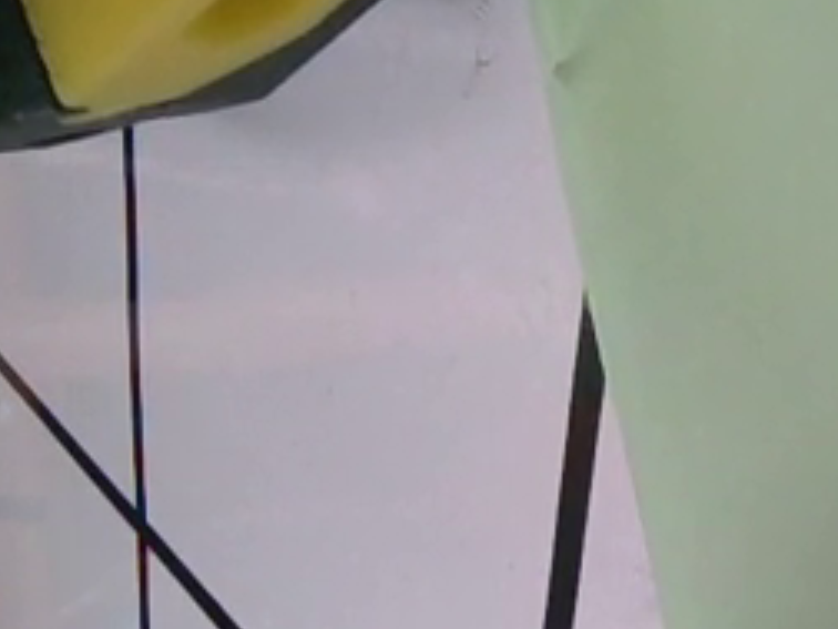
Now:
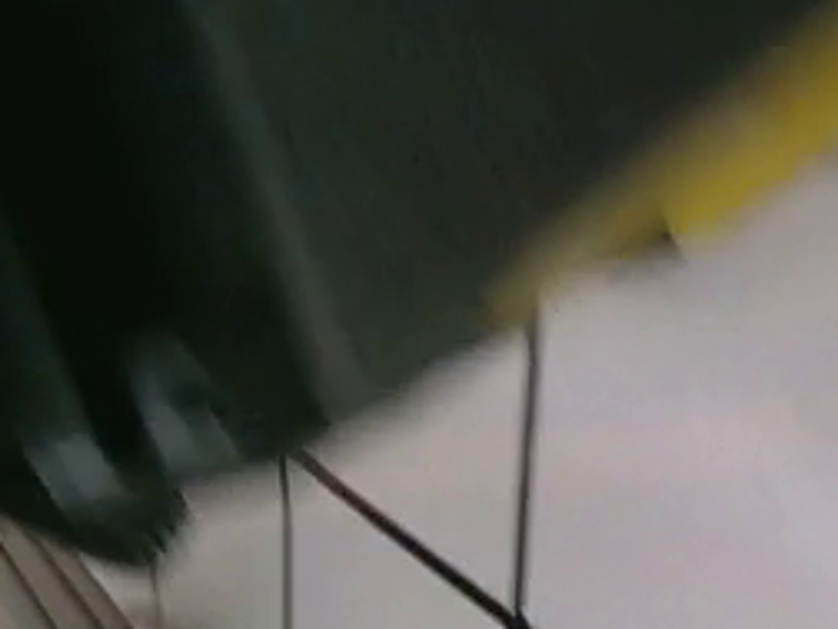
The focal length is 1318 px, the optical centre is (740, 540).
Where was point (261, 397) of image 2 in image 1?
moved
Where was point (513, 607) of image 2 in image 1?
[139, 512]
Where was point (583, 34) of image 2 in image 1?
out of view
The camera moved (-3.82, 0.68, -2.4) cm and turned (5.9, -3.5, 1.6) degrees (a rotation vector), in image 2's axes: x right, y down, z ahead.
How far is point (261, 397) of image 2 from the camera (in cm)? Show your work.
Same point in image 1: it moved, so can't triangulate
Depth by eye ≈ 6.9 cm
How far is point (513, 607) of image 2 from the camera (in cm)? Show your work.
Same point in image 1: (139, 512)
Lens distortion: small
Without the rotation = (139, 512) rotated by (-5.9, 3.5, -1.6) degrees = (233, 662)
Parallax in x = 233 - 513 = -280 px
Pixels from centre = 233 - 740 = -507 px
Depth = (focal length * move right - pixels from centre * move ahead) / parallax = (1318 * (-3.82) - (-507) * (-2.4)) / (-280) = (-5034.76 - 1216.8) / (-280) = -6251.56 / (-280) = 22.3 cm
